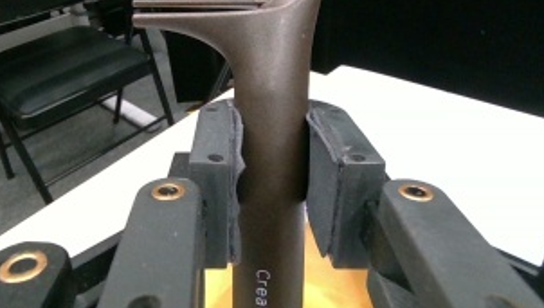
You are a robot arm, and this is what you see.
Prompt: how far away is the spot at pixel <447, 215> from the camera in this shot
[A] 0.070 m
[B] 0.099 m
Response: A

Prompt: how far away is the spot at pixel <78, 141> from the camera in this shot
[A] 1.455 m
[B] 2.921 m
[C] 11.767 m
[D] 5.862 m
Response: A

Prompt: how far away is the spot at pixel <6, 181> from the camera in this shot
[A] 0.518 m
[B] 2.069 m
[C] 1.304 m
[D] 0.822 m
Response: C

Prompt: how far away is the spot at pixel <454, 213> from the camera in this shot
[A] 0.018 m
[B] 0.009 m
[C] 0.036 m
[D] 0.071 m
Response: D

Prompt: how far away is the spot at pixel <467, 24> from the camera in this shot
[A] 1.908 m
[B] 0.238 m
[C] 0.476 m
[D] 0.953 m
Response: D

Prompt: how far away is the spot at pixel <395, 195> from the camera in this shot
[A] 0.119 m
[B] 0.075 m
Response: B

